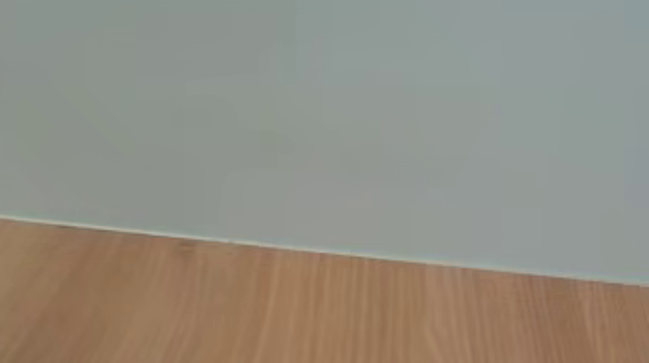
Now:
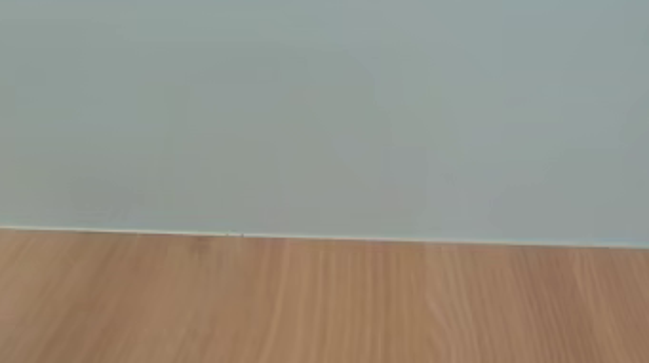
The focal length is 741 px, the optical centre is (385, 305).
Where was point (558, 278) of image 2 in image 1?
[567, 317]
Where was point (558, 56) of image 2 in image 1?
[590, 81]
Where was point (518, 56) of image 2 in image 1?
[546, 77]
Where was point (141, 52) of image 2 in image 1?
[131, 40]
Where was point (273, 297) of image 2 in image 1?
[259, 319]
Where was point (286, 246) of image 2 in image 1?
[278, 257]
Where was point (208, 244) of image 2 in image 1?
[194, 249]
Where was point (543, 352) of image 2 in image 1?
out of view
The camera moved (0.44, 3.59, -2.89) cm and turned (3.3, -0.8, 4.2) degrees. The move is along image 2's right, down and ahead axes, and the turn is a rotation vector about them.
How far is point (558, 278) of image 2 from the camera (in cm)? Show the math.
In image 1: (567, 317)
Lens distortion: small
Without the rotation = (567, 317) rotated by (-3.3, 0.8, -4.2) degrees = (580, 346)
Disparity in y = 346 - 278 = 68 px
Pixels from centre = 346 - 305 = 41 px
Depth = (focal length * move down - pixels from centre * move ahead) / disparity = (741 * 3.59 - 41 * (-2.89)) / 68 = (2660.19 - (-118.49)) / 68 = 2778.68 / 68 = 40.9 cm
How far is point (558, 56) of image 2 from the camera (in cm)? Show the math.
In image 1: (590, 81)
Lens distortion: small
Without the rotation = (590, 81) rotated by (-3.3, 0.8, -4.2) degrees = (583, 112)
Disparity in y = 112 - 56 = 56 px
Pixels from centre = 112 - 305 = -193 px
Depth = (focal length * move down - pixels from centre * move ahead) / disparity = (741 * 3.59 - (-193) * (-2.89)) / 56 = (2660.19 - 557.77) / 56 = 2102.42 / 56 = 37.5 cm
